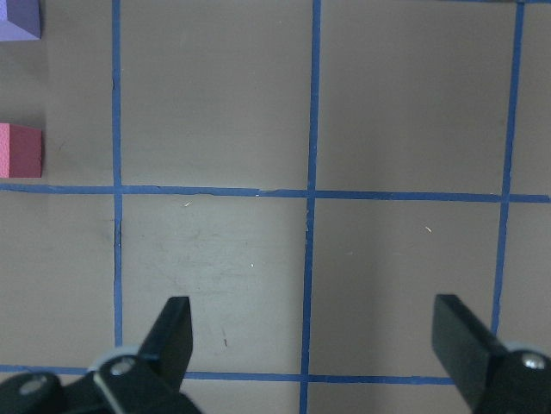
**Is the pinkish-red block near (20,141) within a radius of 220 millimetres around the gripper fingertips?**
No.

